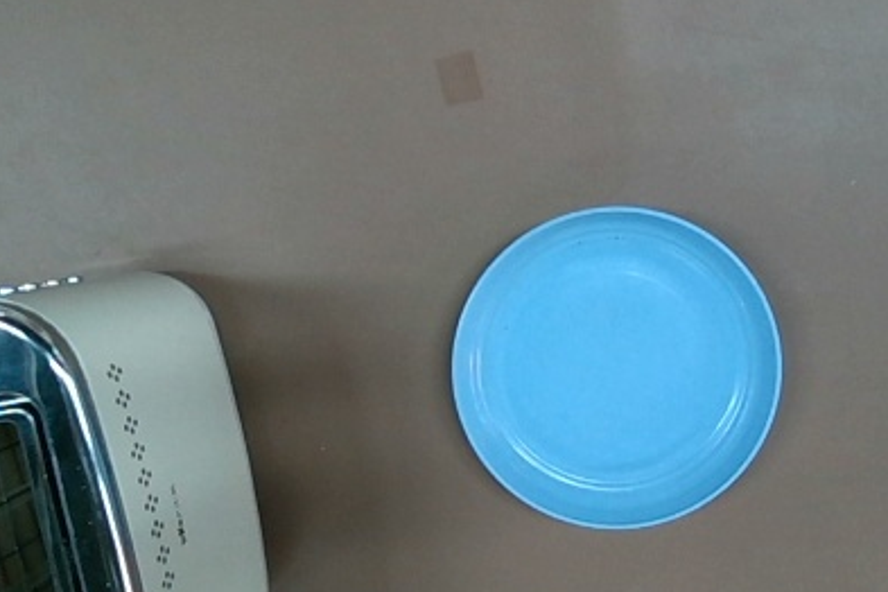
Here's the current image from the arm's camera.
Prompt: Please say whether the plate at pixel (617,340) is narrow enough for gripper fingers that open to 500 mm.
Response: yes

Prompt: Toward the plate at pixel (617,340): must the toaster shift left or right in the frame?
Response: right

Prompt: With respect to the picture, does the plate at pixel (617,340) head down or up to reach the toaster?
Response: down

